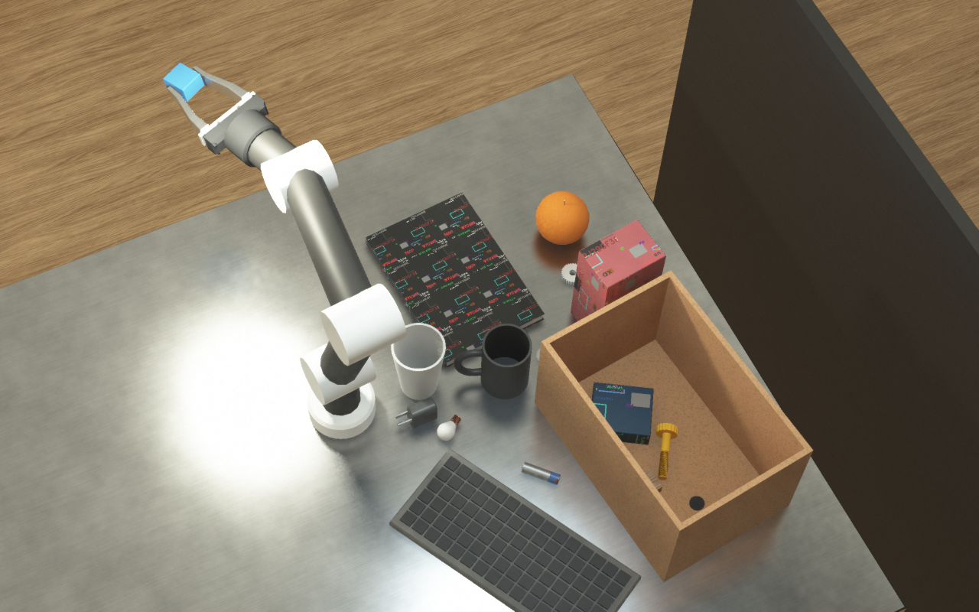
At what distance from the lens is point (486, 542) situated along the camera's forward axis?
2.23 m

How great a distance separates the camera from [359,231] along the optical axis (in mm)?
2480

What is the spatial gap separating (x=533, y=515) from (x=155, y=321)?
0.59m

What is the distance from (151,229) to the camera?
3.55m

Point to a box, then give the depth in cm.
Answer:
(626, 410), 231.7 cm

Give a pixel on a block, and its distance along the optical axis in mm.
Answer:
(184,81), 2292 mm

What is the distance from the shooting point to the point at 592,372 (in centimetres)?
236.6

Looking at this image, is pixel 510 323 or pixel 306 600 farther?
pixel 510 323

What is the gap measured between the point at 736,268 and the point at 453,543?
0.86m

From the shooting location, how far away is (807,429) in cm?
285.1

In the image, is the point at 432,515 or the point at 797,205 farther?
the point at 797,205

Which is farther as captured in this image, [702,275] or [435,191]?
[702,275]

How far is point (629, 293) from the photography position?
7.365 feet

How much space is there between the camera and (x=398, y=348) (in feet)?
7.55

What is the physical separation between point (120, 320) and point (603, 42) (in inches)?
67.65

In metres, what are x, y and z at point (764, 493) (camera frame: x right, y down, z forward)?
(0.339, 0.231, 2.169)

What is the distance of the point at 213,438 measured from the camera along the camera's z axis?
2314mm

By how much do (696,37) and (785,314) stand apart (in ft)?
1.49

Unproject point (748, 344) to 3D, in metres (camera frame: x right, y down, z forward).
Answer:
(0.434, 0.065, 2.949)
